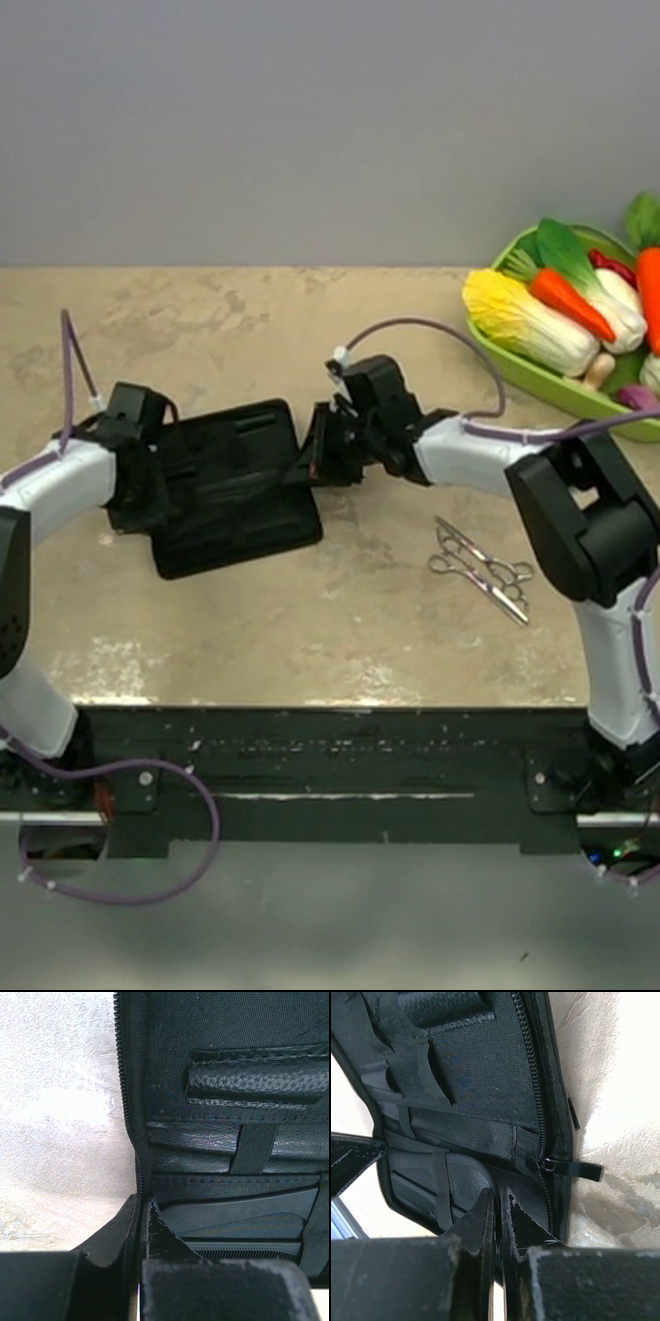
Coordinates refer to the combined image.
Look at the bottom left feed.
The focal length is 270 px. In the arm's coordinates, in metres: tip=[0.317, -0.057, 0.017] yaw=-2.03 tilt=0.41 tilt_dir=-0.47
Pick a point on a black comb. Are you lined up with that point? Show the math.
Black comb: at (243, 1208)
Where the gripper would land: (143, 1198)
Gap right in the image ~ 0.056 m
Gap up in the image ~ -0.005 m
Image right, in the arm's axes = (cos(yaw), sin(yaw)) = (cos(-2.03), sin(-2.03)) = (-0.443, -0.896)
Image up, in the arm's axes = (-sin(yaw), cos(yaw)) = (0.896, -0.443)
Move = gap right * image right + gap up * image up = 0.056 * (-0.443, -0.896) + (-0.005) * (0.896, -0.443) = (-0.029, -0.048) m
Goal = tip + move = (0.317, -0.057) + (-0.029, -0.048) = (0.288, -0.105) m
Length of the move = sqrt((-0.029)**2 + (-0.048)**2) = 0.056 m
Lined up (within 0.02 m)? 0.056 >= 0.02, so no
